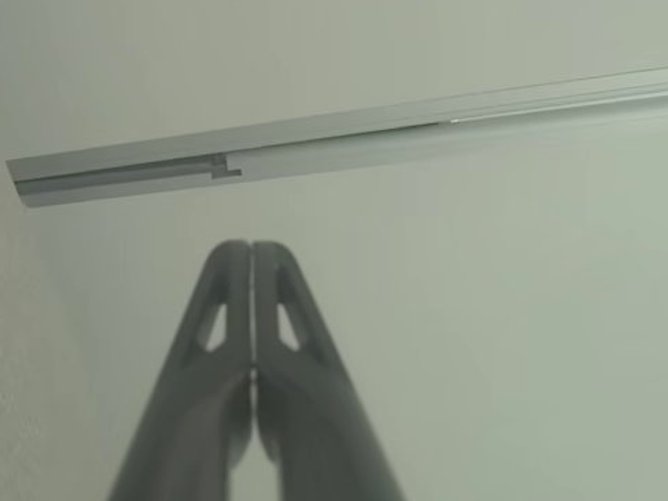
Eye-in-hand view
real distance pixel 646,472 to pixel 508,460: 24.4cm
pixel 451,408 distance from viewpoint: 106.9cm
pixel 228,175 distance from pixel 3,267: 44.4cm
